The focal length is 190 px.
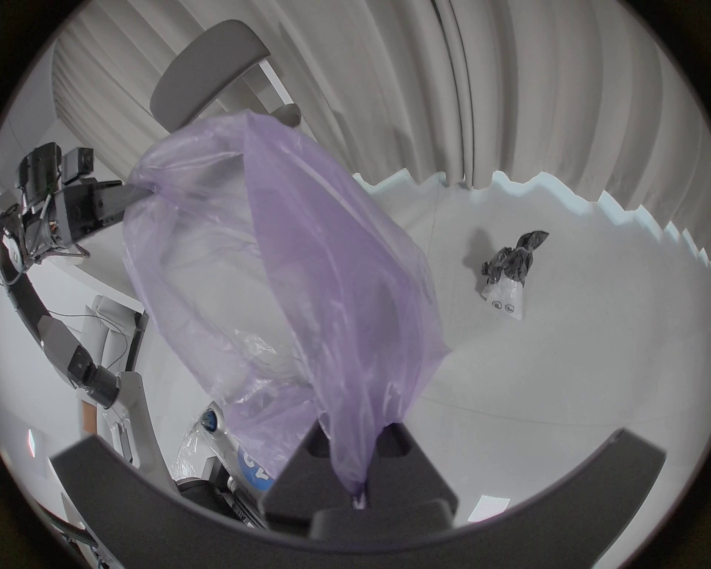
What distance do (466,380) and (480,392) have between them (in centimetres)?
4.1

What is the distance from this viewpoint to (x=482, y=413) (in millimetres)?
314

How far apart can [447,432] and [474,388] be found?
0.113 meters

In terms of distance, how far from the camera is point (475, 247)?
47.7 centimetres

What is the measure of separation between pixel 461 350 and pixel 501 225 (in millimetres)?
386

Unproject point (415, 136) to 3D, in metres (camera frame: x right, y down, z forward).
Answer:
(0.190, -0.459, 0.481)

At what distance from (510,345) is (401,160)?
72.1cm

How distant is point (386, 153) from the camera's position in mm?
628

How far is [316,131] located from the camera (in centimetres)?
61.3

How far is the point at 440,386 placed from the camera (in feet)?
1.235

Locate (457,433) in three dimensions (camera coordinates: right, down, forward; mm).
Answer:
(223, 318, 315)

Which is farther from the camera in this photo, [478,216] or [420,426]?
[478,216]

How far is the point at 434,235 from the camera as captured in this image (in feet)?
1.792

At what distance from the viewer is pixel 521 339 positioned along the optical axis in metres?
0.340

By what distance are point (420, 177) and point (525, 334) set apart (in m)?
0.589

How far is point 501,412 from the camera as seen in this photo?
29.6 centimetres

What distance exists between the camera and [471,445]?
0.957ft

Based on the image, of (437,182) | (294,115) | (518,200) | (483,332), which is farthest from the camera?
(437,182)

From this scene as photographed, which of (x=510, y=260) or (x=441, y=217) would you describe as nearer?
(x=510, y=260)

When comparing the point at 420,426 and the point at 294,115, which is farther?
the point at 420,426

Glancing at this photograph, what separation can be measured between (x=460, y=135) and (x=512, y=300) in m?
0.469

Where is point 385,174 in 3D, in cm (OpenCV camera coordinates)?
(12.5, -44.3, 69.3)

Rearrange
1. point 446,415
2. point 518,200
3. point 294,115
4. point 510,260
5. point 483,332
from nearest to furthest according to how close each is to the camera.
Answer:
point 294,115 → point 510,260 → point 446,415 → point 483,332 → point 518,200
